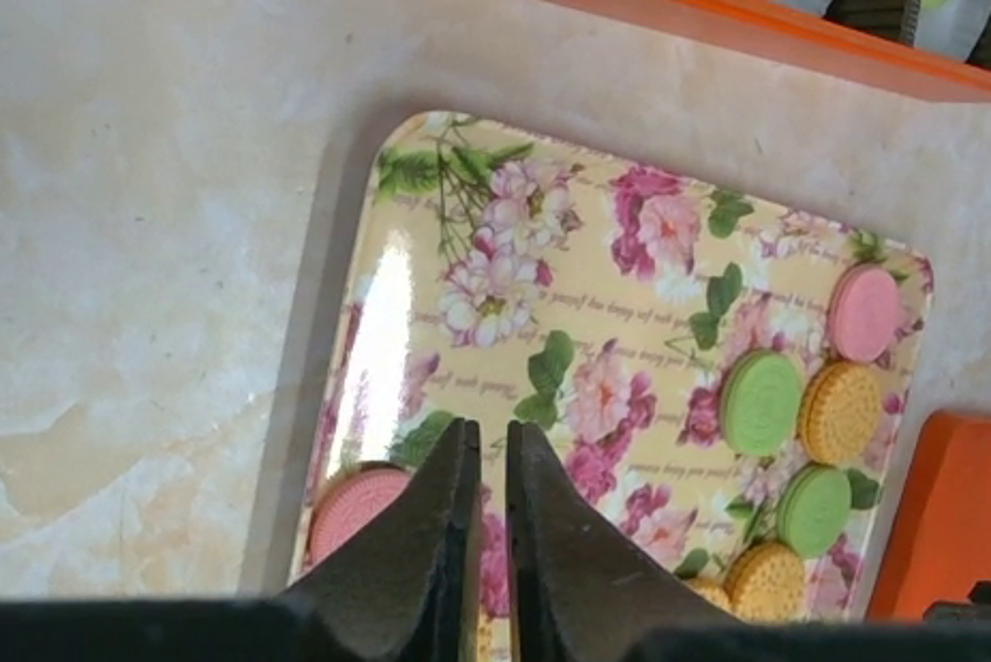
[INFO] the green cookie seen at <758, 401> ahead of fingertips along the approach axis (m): 0.141
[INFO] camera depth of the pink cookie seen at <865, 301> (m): 0.416
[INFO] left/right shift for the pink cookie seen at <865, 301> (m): right: 0.168
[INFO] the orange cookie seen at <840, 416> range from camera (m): 0.413
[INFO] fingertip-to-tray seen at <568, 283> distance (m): 0.183
